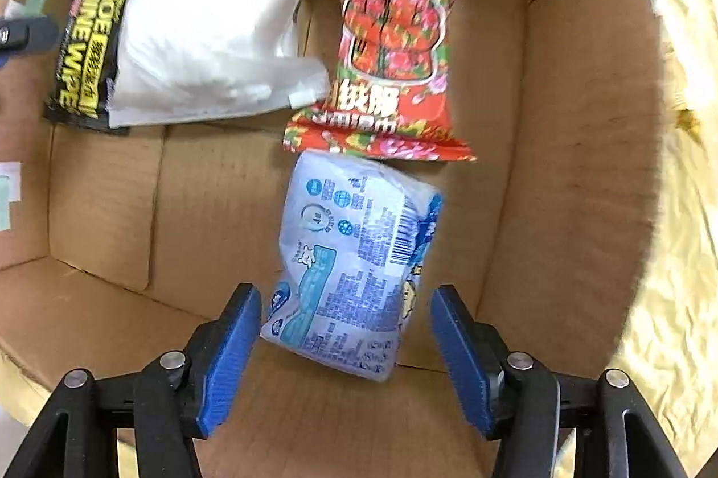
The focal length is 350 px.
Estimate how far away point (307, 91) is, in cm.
16.3
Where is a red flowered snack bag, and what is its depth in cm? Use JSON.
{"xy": [386, 106], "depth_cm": 15.8}
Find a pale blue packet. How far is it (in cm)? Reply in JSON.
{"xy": [358, 226], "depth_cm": 15.0}
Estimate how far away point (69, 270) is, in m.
0.22
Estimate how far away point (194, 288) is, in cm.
21.0
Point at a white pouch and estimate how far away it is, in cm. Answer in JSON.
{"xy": [209, 28], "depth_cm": 14.4}
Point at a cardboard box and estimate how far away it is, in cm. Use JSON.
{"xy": [130, 239], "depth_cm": 20.9}
